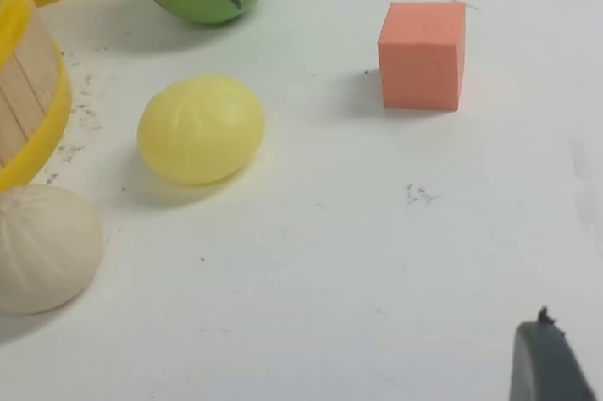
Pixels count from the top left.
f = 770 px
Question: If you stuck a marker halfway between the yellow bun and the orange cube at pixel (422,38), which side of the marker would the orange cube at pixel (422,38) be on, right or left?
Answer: Right

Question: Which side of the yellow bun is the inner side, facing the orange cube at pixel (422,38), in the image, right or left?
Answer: Right

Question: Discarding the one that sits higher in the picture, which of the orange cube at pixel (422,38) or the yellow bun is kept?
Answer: The yellow bun

